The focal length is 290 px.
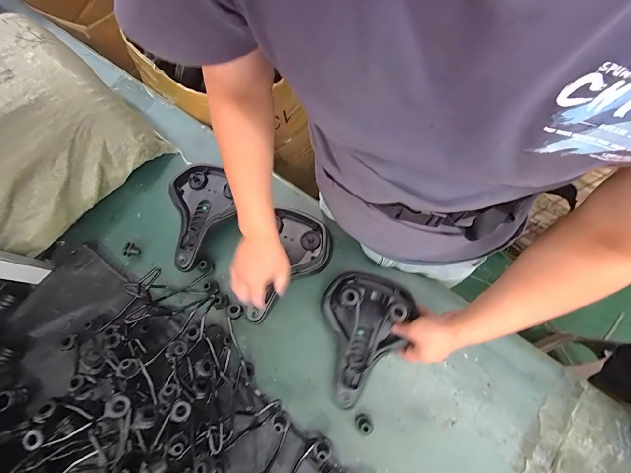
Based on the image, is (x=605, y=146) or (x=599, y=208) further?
(x=599, y=208)

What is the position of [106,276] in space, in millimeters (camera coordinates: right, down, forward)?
(-470, 90, 652)

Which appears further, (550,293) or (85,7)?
(85,7)

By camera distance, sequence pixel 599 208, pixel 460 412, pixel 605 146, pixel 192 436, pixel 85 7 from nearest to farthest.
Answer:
pixel 605 146 < pixel 599 208 < pixel 192 436 < pixel 460 412 < pixel 85 7

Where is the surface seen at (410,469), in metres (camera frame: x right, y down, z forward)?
(0.174, 0.429, 0.535)

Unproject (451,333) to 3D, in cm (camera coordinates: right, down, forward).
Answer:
(20.4, 14.6, 43.7)

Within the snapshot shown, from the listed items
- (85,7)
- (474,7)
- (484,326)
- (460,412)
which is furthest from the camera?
(85,7)

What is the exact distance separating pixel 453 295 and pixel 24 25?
1132 millimetres

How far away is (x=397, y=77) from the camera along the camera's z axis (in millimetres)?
198

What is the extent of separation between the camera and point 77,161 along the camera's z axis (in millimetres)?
635

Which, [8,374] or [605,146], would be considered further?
[8,374]

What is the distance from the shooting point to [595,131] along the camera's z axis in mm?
174

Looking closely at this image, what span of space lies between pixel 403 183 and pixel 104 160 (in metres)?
0.701

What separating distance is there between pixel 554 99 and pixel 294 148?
0.924m

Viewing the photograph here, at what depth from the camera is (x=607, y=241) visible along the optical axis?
0.286 meters

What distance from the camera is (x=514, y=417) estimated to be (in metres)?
0.546

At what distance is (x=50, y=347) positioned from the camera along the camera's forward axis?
2.025 ft

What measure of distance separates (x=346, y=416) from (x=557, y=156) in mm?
562

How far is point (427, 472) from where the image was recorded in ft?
1.747

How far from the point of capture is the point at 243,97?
1.217 ft

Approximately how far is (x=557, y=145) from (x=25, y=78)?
90.6 centimetres

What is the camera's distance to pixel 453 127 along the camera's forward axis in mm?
214

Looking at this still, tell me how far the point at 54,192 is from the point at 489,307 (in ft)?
2.767
